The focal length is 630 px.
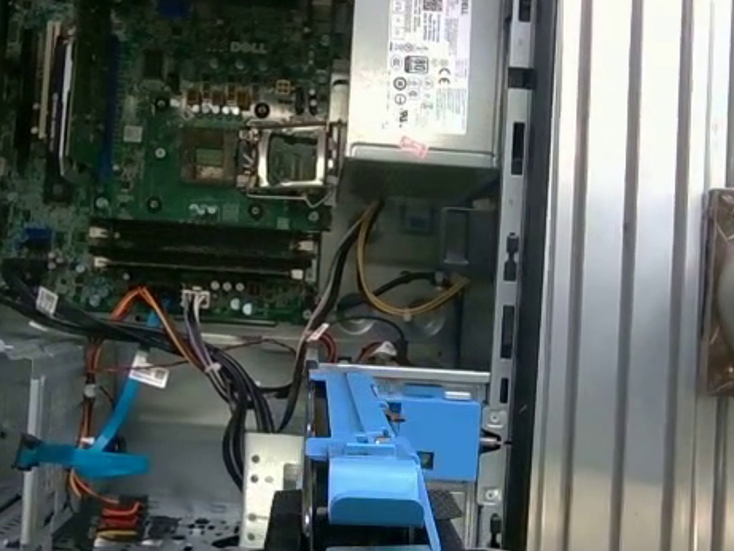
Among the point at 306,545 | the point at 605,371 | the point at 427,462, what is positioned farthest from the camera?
the point at 605,371

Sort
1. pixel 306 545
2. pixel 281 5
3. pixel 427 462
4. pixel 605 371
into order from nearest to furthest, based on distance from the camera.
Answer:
pixel 306 545
pixel 427 462
pixel 281 5
pixel 605 371

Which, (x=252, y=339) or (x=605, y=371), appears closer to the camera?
(x=252, y=339)

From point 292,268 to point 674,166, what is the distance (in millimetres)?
309

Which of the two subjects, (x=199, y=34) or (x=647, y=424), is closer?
(x=199, y=34)

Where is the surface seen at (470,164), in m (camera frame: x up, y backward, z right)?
(0.057, -0.331, 0.053)

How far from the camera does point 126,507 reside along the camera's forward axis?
1.046ft

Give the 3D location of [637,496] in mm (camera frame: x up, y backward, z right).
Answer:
(-171, -502, 209)

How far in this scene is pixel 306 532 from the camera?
0.13 meters

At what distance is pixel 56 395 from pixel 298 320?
17.4 centimetres

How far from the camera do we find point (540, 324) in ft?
1.04

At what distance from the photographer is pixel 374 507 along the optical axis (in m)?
0.12

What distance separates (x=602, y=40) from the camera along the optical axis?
19.98 inches

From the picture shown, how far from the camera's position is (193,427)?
46.7cm

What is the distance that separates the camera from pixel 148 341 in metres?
0.40

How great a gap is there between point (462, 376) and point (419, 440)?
0.125ft

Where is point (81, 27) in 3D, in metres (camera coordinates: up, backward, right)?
(0.158, -0.388, -0.182)

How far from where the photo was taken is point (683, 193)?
0.51 metres

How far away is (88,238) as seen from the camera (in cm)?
44.7

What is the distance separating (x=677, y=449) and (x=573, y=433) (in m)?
0.08

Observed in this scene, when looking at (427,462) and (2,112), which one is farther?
(2,112)

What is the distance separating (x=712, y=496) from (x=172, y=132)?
1.632 ft

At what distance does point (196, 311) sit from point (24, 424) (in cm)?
17.1
